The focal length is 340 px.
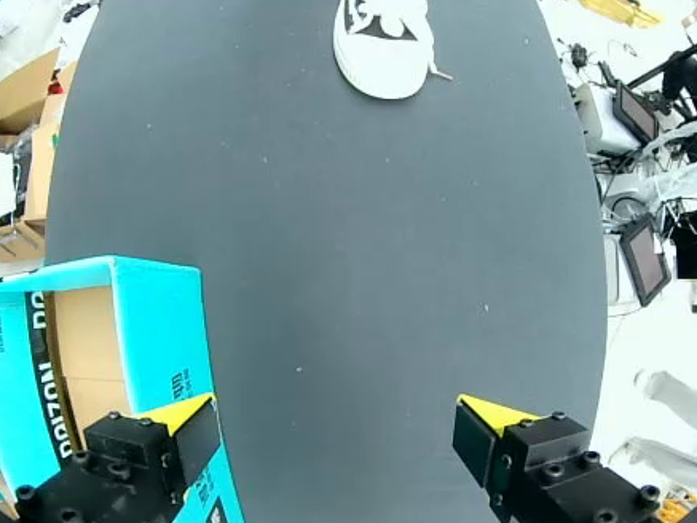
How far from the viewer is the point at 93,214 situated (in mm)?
299

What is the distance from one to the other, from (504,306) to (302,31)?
1.249ft

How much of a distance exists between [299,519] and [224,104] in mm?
465

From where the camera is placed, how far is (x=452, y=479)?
0.310m

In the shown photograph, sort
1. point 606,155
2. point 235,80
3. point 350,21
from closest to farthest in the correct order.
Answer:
point 350,21 → point 235,80 → point 606,155

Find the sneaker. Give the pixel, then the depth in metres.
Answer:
[388,13], 0.262 metres

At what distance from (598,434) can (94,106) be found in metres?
2.001

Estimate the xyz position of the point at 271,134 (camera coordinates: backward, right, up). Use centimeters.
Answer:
(-31.5, -7.5, 12.8)

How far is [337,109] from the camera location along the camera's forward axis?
1.052ft

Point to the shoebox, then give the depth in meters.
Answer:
(86, 386), 0.284 meters

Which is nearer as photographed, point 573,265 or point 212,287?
point 212,287

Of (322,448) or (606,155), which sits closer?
(322,448)

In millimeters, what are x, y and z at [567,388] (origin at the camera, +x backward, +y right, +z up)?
(-324, 266, -148)

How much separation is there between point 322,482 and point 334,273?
0.223m

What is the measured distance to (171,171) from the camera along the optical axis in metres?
0.307

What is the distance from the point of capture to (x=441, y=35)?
1.099 feet

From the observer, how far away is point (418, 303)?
317 millimetres

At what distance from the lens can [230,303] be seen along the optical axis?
0.305 metres

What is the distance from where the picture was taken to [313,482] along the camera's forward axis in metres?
0.301
